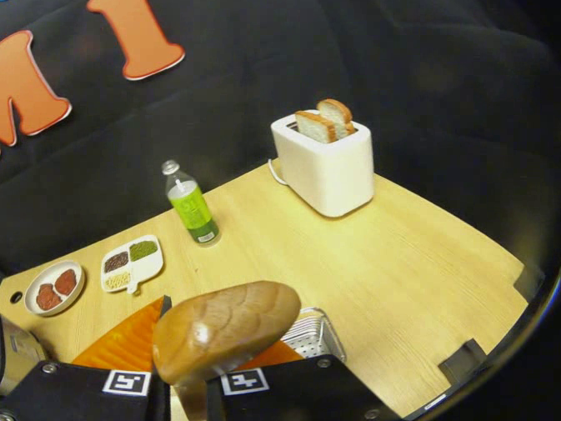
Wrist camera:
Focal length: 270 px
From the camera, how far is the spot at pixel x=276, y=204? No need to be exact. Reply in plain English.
Its depth is about 23 inches.
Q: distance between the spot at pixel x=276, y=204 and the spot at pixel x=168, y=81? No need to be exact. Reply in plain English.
I'd say 16 inches.
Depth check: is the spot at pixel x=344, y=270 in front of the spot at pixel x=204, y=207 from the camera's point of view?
Yes.
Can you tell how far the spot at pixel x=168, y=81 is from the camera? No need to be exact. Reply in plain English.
Depth: 20 inches.
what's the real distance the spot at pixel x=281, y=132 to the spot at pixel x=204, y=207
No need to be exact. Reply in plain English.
Around 9 inches, point to point.
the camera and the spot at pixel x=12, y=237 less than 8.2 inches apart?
No.
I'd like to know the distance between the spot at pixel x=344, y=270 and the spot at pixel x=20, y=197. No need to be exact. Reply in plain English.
31 inches
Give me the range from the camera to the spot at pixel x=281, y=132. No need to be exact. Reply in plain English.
That's 20 inches.
